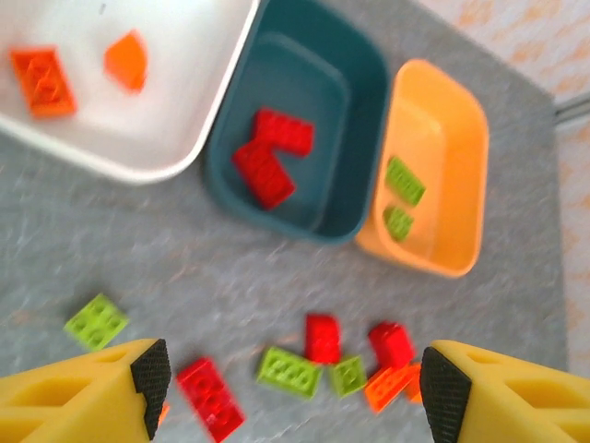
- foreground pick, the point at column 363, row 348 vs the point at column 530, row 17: the point at column 363, row 348
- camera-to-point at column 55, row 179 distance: 11.4 inches
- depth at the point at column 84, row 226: 11.6 inches
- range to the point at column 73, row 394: 2.7 inches
